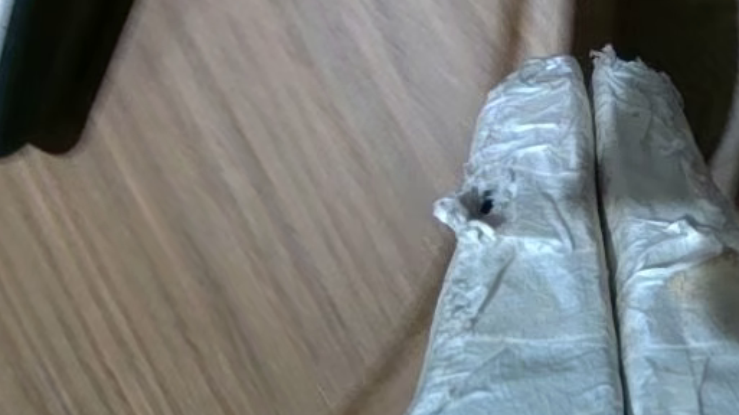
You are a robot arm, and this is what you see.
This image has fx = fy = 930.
Is point (500, 345) nearer the camera than point (260, 110), or is it the reverse?
Options: point (500, 345) | point (260, 110)
point (500, 345)
Quick sanity check: point (431, 9) more than 0.2 m out from the camera?
Options: No | Yes
Yes
How far is point (277, 375) from where the picture was taken?
Options: 0.146 m | 0.277 m
0.277 m
Depth estimate for point (285, 405), please.
Options: 0.550 m | 0.277 m
0.277 m
what depth is point (489, 59) at
Options: 0.239 m | 0.122 m | 0.468 m
0.239 m
Guess how far point (130, 355) is from the lens.
Options: 1.072 m | 0.294 m | 0.696 m | 0.452 m
0.294 m
